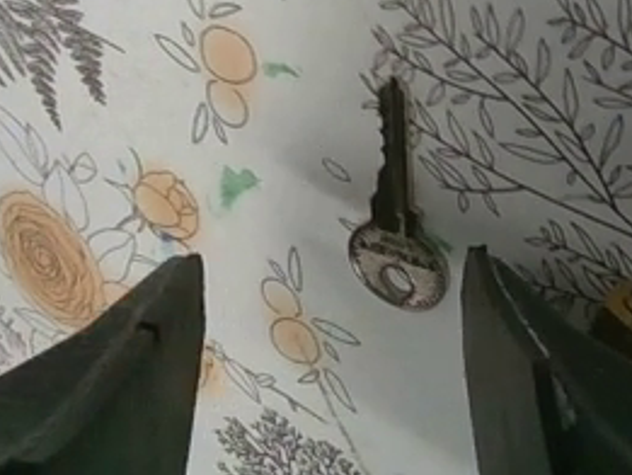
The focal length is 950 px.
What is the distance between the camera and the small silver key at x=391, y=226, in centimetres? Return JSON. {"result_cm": 16.3}
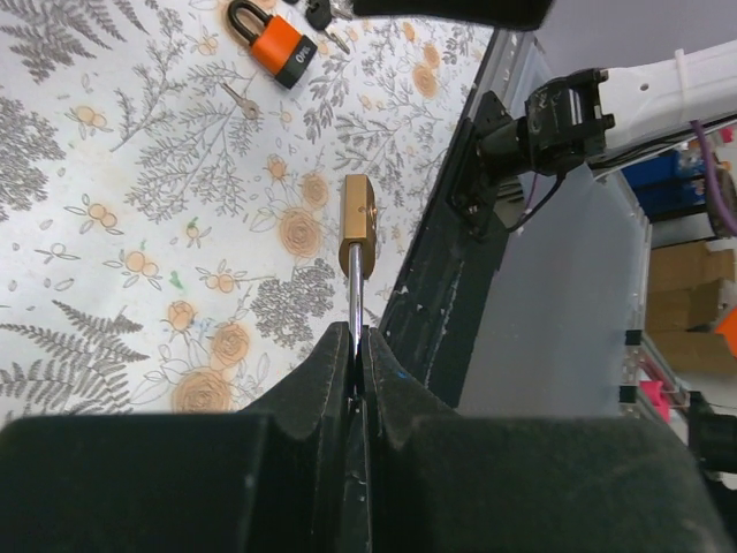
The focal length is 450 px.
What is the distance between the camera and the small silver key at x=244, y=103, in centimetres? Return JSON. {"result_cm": 34.9}
